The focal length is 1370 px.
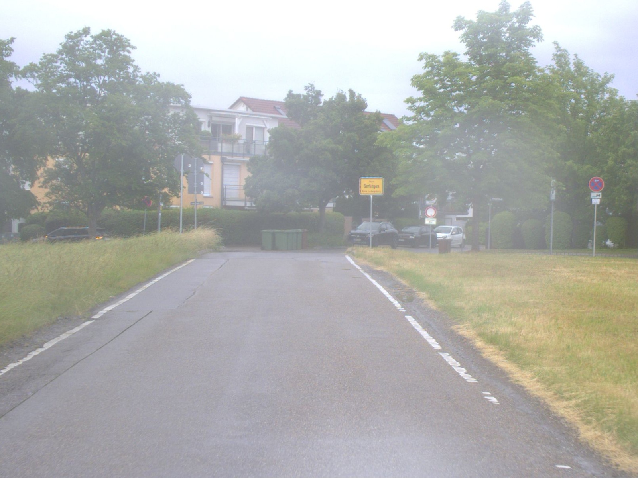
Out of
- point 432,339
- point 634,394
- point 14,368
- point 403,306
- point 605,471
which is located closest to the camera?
point 605,471

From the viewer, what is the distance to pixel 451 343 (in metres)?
16.6

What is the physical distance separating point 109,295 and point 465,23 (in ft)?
105

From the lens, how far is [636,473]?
854 centimetres

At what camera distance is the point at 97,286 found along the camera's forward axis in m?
22.7

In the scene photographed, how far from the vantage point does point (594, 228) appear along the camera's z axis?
70319mm

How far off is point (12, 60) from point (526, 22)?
24476mm

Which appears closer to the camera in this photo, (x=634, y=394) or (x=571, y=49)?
(x=634, y=394)

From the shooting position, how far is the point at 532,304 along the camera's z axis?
2186cm

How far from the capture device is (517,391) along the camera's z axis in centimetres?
1223

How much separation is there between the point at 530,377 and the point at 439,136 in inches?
1634

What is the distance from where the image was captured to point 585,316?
744 inches

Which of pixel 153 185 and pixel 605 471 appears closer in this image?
pixel 605 471

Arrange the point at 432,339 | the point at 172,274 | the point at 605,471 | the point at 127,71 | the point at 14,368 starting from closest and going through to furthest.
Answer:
the point at 605,471 < the point at 14,368 < the point at 432,339 < the point at 172,274 < the point at 127,71

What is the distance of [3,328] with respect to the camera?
15.8 metres

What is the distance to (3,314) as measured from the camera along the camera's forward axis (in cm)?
1608

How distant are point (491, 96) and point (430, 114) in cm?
343

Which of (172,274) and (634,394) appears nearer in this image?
(634,394)

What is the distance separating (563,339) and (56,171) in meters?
59.3

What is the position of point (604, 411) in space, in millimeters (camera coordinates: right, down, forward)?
(2205, 1326, 10534)

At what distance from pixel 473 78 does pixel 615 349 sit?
37241 mm

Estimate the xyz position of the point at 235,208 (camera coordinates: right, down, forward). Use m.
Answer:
(-4.75, -1.71, 77.46)

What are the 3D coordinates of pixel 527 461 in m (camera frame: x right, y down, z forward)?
(1.34, 1.43, 8.78)
